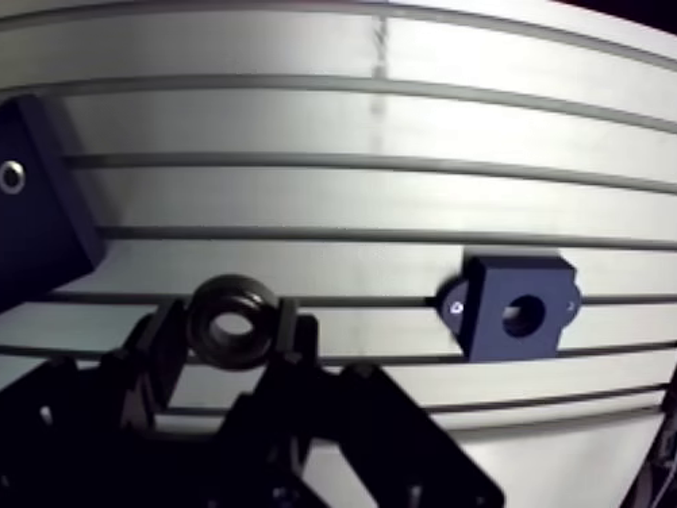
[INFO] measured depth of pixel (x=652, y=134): 34.0 centimetres
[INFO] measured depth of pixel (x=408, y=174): 33.5 centimetres
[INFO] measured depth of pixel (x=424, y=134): 32.6 centimetres
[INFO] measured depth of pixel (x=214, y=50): 29.4 centimetres
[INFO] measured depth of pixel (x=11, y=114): 28.3 centimetres
